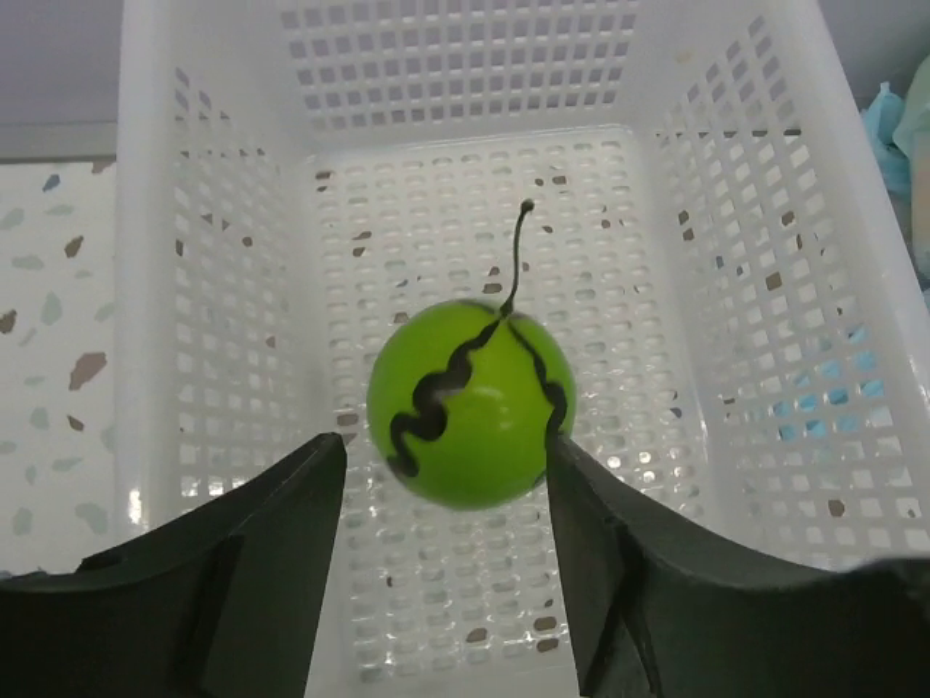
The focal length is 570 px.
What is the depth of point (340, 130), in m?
0.296
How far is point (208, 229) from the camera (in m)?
0.218
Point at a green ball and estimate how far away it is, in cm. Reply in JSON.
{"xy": [470, 404], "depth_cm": 18.2}
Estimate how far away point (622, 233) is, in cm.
30.3
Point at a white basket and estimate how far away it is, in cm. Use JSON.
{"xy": [137, 291], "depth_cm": 18.2}
